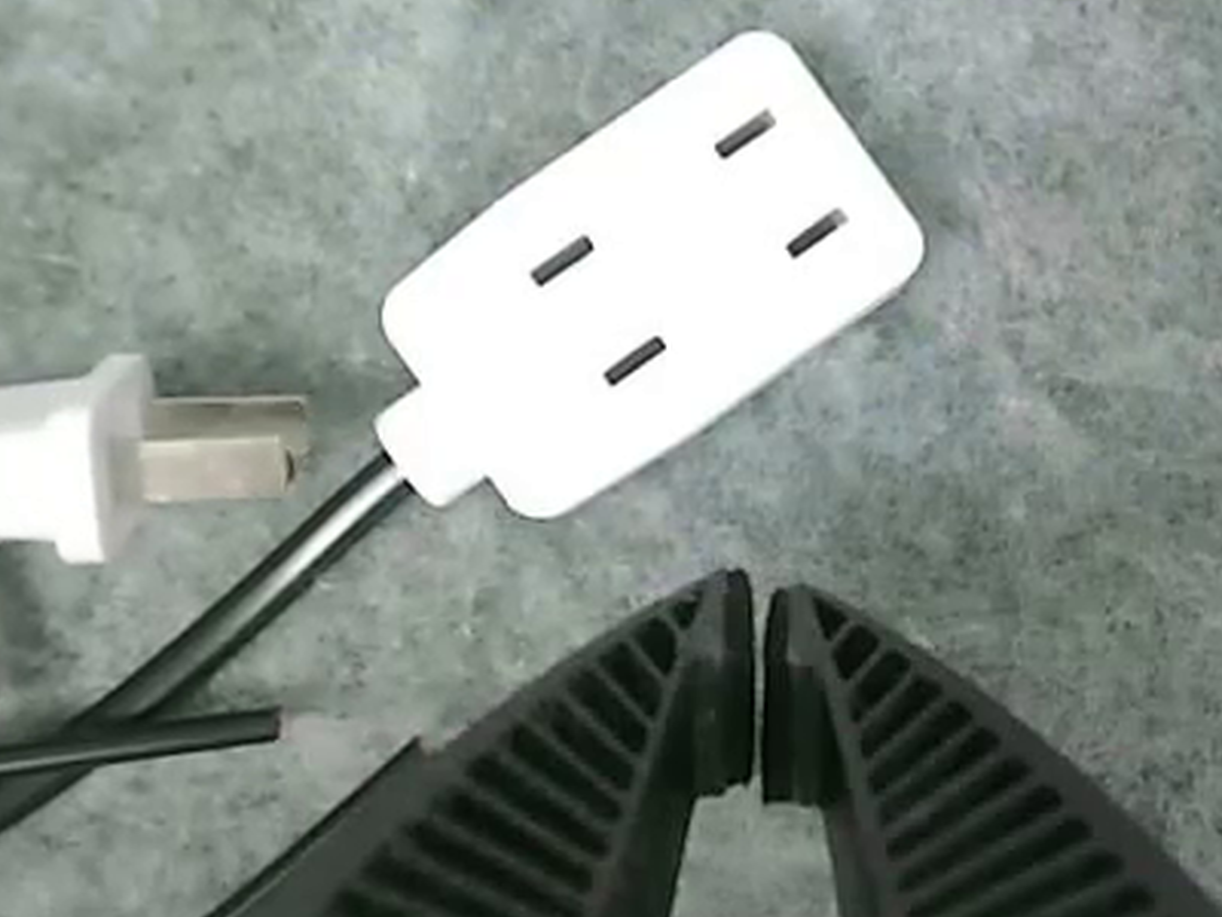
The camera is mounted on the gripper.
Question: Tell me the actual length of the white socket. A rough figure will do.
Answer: 6cm

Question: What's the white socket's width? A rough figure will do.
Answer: 3cm

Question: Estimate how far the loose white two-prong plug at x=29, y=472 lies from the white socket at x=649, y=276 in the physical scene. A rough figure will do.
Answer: 6cm

